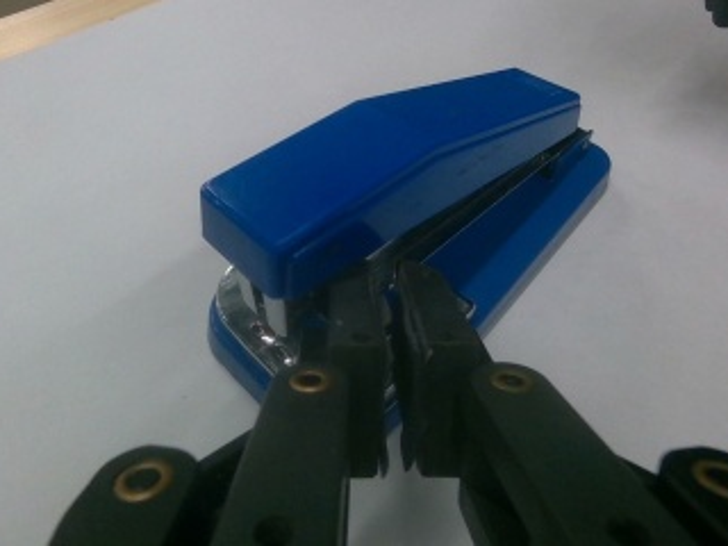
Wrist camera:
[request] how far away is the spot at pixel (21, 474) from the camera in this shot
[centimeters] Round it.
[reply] 11 centimeters
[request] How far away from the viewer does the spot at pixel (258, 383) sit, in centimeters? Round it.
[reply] 12 centimeters
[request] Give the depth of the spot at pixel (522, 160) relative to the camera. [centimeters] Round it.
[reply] 12 centimeters
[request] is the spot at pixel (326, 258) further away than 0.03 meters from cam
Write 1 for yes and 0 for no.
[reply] 1
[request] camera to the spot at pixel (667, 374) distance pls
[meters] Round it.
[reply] 0.13 meters
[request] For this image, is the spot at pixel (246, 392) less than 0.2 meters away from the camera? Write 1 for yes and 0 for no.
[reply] 1
